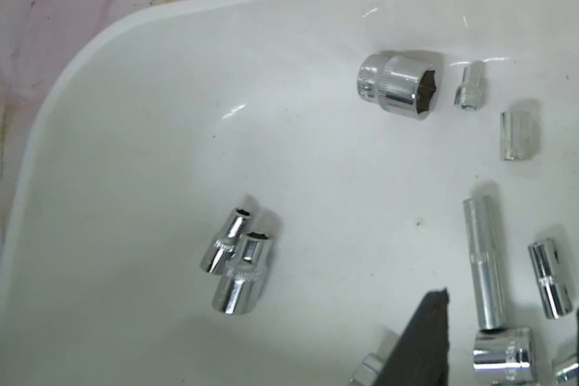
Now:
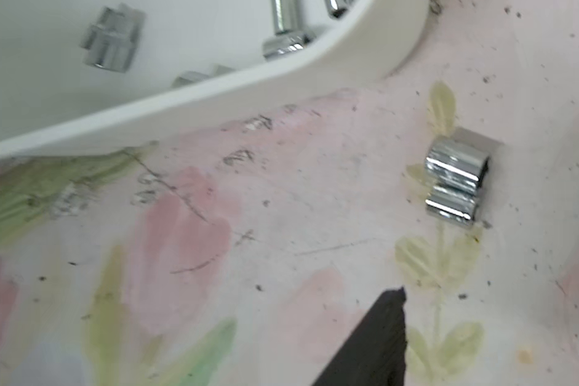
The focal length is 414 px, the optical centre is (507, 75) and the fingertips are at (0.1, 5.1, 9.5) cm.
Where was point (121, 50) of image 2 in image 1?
[254, 288]
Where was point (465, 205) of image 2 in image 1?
out of view
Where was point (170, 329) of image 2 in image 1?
out of view
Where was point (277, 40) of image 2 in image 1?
[492, 352]
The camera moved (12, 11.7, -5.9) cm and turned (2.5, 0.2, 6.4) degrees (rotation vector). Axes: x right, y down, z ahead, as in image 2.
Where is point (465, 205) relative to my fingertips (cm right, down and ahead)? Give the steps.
In image 1: out of view, so can't triangulate
Depth by eye ≈ 17.6 cm
Right of the camera ≈ -1.8 cm
Down from the camera ≈ 5.1 cm
From the fingertips = (right, down, depth) - fingertips = (-1.8, 5.1, 17.6) - (0.1, 5.1, 9.5) = (-1.9, 0.0, 8.1) cm
Between the fingers? no
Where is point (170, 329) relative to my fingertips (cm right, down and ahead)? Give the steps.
In image 1: out of view, so can't triangulate
Depth by eye ≈ 19.9 cm
Right of the camera ≈ -16.3 cm
Down from the camera ≈ 11.4 cm
From the fingertips = (right, down, depth) - fingertips = (-16.3, 11.4, 19.9) - (0.1, 5.1, 9.5) = (-16.4, 6.3, 10.4) cm
Between the fingers? no
